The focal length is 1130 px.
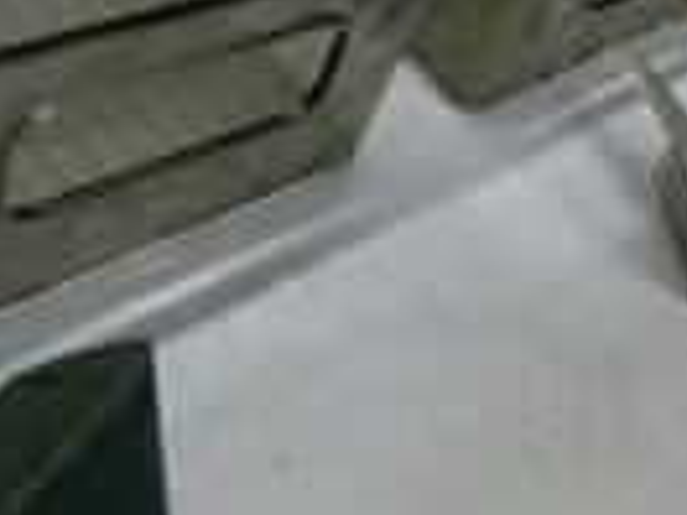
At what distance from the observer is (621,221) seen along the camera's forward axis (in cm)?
33.7

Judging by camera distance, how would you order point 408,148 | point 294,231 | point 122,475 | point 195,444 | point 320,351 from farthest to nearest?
point 408,148
point 294,231
point 320,351
point 195,444
point 122,475

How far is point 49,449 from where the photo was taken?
0.081 meters

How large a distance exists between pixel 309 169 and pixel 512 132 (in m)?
0.079

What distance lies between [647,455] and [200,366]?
11.5cm

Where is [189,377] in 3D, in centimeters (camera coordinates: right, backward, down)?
(-3.3, -25.4, 2.7)

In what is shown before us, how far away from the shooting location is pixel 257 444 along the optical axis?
24.8cm

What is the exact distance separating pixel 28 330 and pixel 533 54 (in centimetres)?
16.9

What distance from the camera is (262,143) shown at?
268 millimetres

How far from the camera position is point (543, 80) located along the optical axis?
14.24 inches

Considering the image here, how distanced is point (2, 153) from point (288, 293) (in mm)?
88

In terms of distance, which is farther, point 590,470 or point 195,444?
point 590,470

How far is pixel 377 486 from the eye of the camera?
25.0cm

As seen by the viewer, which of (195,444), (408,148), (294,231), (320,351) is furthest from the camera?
(408,148)

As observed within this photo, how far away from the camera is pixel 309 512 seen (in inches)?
9.48

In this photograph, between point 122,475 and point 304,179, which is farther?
point 304,179

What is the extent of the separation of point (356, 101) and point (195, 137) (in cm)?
4.3

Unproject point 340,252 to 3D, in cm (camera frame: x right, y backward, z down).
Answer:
(0.0, -29.1, -0.1)

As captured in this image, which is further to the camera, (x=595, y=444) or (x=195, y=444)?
(x=595, y=444)

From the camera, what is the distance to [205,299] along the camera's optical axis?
26.8 cm

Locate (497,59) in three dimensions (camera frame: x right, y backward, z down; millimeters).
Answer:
(46, -331, -58)

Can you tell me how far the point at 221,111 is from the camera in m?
0.306

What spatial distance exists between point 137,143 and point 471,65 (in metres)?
0.103
